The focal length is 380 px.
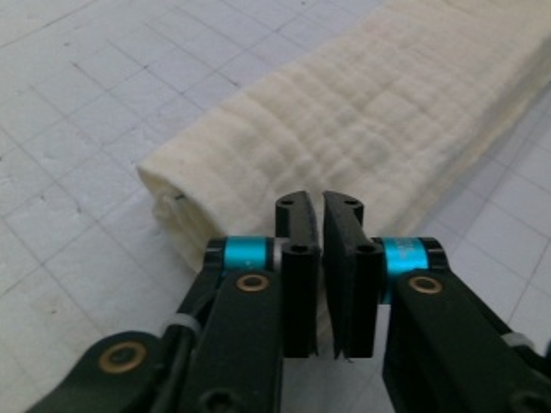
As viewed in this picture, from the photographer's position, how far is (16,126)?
14.4 centimetres

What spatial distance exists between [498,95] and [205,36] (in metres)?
0.129

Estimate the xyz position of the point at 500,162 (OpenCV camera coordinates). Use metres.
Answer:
(0.089, -0.017, 0.146)

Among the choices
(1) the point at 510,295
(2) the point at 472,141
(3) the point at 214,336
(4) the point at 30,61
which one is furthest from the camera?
(4) the point at 30,61

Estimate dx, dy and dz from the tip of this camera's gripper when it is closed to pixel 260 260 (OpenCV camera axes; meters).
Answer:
(-0.014, 0.004, -0.035)

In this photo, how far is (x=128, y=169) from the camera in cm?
13.6

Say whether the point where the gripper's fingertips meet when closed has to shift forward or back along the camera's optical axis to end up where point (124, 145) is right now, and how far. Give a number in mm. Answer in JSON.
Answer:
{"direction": "forward", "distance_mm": 28}

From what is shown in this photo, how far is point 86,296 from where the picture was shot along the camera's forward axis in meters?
0.112

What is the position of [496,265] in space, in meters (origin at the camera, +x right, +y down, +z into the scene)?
(0.074, 0.020, 0.124)

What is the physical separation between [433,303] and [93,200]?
112 millimetres

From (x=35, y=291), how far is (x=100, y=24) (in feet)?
0.424

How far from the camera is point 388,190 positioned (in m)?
0.113

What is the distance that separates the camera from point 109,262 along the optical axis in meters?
0.118

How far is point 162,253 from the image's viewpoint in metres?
0.119

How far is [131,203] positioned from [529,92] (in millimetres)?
173

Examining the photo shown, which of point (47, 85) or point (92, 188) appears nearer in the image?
point (92, 188)

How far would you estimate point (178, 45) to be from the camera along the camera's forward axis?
17.2 cm

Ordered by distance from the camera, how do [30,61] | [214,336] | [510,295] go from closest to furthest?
[214,336] < [510,295] < [30,61]

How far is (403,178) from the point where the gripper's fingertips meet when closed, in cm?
3.3

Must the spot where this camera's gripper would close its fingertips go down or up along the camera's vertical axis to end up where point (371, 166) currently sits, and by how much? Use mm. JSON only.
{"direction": "up", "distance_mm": 20}

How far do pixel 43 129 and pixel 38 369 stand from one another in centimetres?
8.8

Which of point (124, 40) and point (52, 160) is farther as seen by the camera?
point (124, 40)

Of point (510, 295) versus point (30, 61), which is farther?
point (30, 61)

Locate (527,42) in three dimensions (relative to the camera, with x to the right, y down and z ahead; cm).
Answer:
(10.7, -7.0, 15.6)

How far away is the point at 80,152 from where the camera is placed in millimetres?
139

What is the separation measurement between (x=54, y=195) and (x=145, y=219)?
0.111 ft

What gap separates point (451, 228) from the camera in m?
0.130
